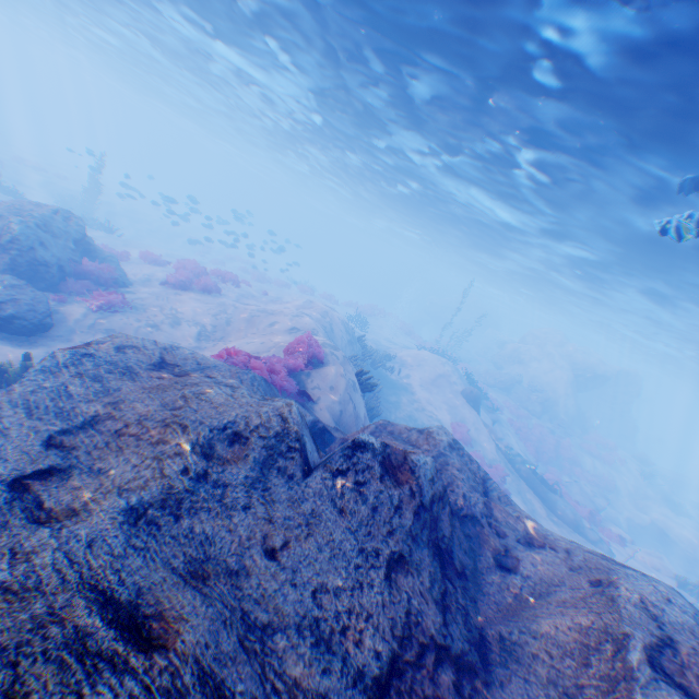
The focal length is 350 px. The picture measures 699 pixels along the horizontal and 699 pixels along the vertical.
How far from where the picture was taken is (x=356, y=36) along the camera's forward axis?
38.5ft

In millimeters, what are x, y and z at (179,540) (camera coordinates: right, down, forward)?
(-1662, 1865, 3420)

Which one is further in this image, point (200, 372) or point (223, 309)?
point (223, 309)

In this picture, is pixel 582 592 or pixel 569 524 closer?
pixel 582 592

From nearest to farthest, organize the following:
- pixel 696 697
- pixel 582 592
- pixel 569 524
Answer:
1. pixel 696 697
2. pixel 582 592
3. pixel 569 524

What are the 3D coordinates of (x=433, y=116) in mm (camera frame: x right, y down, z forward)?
(3395, -9476, 14203)

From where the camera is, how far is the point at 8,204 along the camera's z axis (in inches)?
511

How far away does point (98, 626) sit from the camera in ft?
7.86

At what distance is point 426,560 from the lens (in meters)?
4.54

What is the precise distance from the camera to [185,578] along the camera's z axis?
3.13 meters

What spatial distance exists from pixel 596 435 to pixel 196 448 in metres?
37.7

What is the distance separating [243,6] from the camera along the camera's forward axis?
1356cm

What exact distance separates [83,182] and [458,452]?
156 feet

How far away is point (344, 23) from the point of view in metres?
11.4

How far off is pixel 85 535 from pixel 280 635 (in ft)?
6.30

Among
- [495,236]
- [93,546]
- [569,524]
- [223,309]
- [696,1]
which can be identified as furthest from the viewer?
[495,236]

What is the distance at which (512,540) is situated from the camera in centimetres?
588

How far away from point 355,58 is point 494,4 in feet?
21.7

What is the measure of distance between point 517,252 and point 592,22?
2242cm

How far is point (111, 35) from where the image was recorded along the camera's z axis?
27.7m

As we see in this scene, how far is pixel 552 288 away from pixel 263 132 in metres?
31.7

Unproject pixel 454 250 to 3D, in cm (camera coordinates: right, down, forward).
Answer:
(1259, -1181, 4175)

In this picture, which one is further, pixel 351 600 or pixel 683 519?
pixel 683 519
